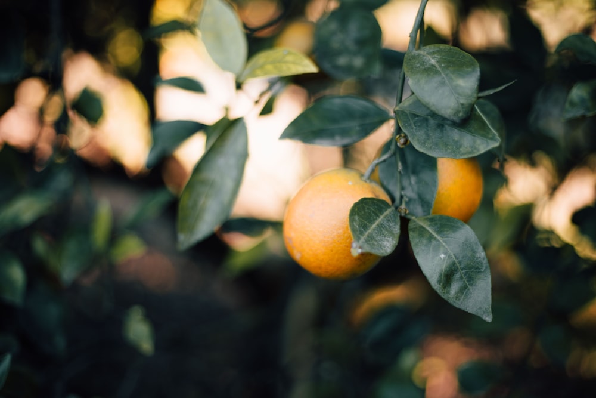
Operator: Need depth of the ripe orange near x=328, y=224 from the camera.
Robot: approximately 318 mm
Operator: Can you measure the spot at x=50, y=309 to the green leaf near x=212, y=186?
Robot: approximately 241 mm
Operator: Is the green leaf near x=212, y=186 nearer to the point the photo was taken from than the spot at x=421, y=247? Write 1 for yes and 0 for no.
Robot: 0
